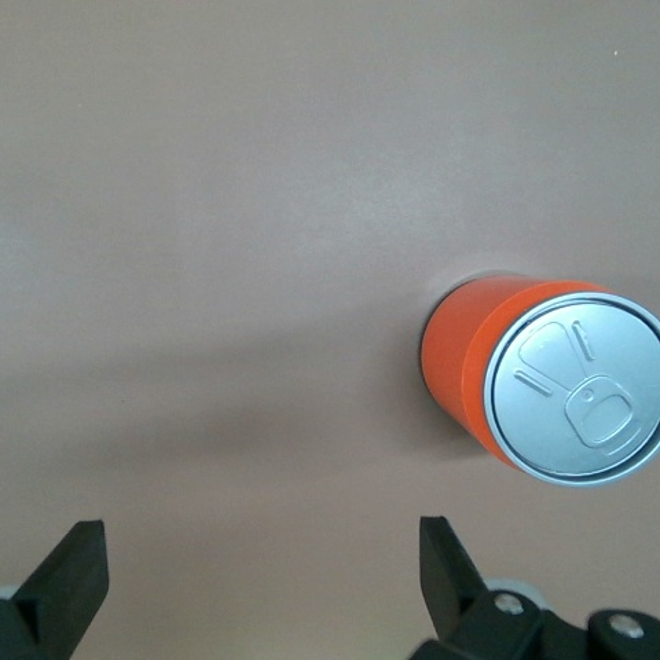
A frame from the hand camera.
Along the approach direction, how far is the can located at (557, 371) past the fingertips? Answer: 27.2 cm.
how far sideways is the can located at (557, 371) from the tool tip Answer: 22.7 cm right.
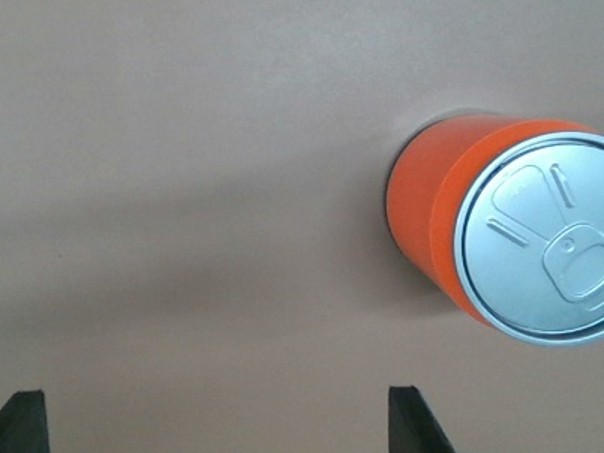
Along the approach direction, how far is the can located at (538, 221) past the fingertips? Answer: 26.9 cm.
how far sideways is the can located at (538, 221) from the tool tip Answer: 22.5 cm right.
